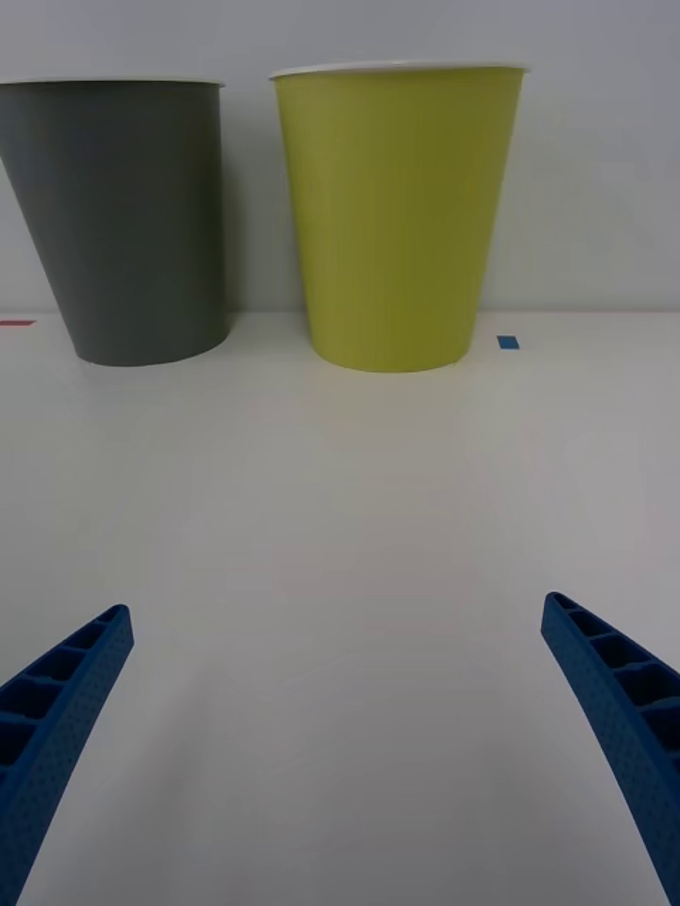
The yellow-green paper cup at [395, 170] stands 223 mm high.
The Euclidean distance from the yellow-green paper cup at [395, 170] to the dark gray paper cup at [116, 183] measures 219 mm.
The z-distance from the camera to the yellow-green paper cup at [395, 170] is 398 mm.
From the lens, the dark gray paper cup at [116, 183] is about 434 mm away.
